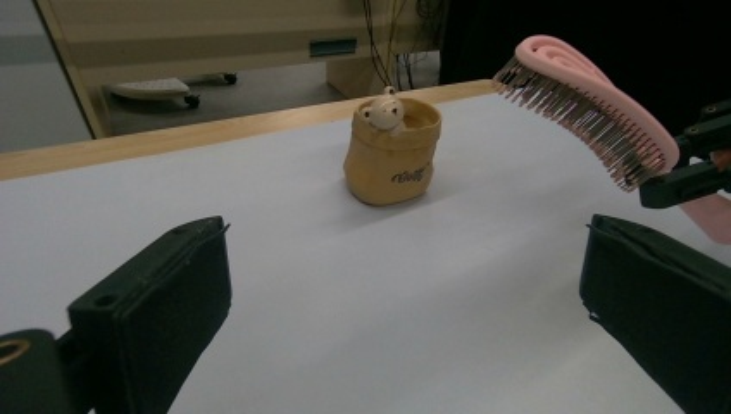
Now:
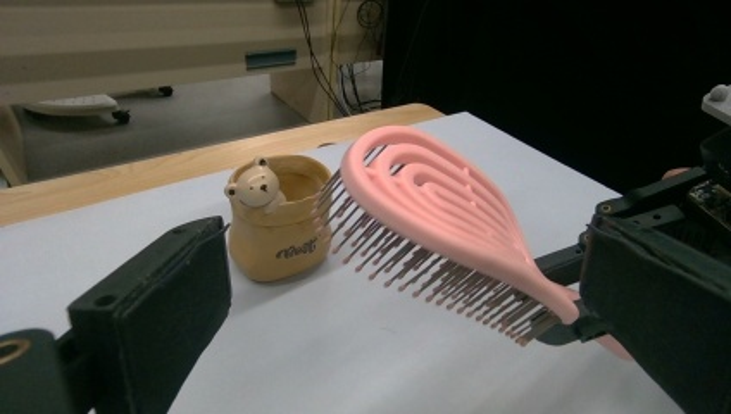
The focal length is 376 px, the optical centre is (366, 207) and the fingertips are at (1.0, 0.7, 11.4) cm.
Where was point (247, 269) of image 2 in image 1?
[362, 192]
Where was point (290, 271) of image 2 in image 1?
[399, 197]
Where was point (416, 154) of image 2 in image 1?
[557, 52]
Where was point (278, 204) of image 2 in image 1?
[401, 130]
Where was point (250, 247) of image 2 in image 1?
[369, 170]
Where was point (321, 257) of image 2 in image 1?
[423, 189]
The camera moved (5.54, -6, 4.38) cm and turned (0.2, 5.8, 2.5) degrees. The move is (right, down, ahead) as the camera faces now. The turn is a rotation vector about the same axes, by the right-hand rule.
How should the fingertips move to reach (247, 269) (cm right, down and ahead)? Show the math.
Same point in image 1: (362, 192)
Lens distortion: small
Without the rotation = (362, 192) rotated by (-0.2, -5.8, -2.5) degrees = (323, 194)
Disparity in x = 323 - 247 = 76 px
Pixels from centre = 323 - 366 = -43 px
Depth = (focal length * move right - pixels from centre * move ahead) / disparity = (376 * 5.54 - (-43) * 4.38) / 76 = (2083.04 - (-188.34)) / 76 = 2271.38 / 76 = 29.9 cm
Right of the camera = (x - centre x) * depth / focal length = (247 - 366) * 29.9 / 376 = -9.5 cm
Down from the camera = (y - centre y) * depth / focal length = (269 - 207) * 29.9 / 376 = 4.9 cm
Offset = (right, down, depth) - fingertips = (-9.5, 4.9, 29.9) - (1.0, 0.7, 11.4) = (-10.5, 4.2, 18.5) cm
Is that point where the fingertips would close? no
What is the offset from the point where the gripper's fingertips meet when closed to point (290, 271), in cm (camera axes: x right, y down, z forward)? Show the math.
Same point in image 1: (399, 197)
Lens distortion: small
Without the rotation = (399, 197) rotated by (-0.2, -5.8, -2.5) degrees = (360, 198)
Disparity in y = 198 - 271 = -73 px
Pixels from centre = 198 - 207 = -9 px
Depth = (focal length * move down - pixels from centre * move ahead) / disparity = (376 * (-6) - (-9) * 4.38) / (-73) = (-2256 - (-39.42)) / (-73) = -2216.58 / (-73) = 30.4 cm
Right of the camera = (x - centre x) * depth / focal length = (290 - 366) * 30.4 / 376 = -6.1 cm
Down from the camera = (y - centre y) * depth / focal length = (271 - 207) * 30.4 / 376 = 5.2 cm
Offset = (right, down, depth) - fingertips = (-6.1, 5.2, 30.4) - (1.0, 0.7, 11.4) = (-7.1, 4.5, 19.0) cm
Is that point where the fingertips would close? no
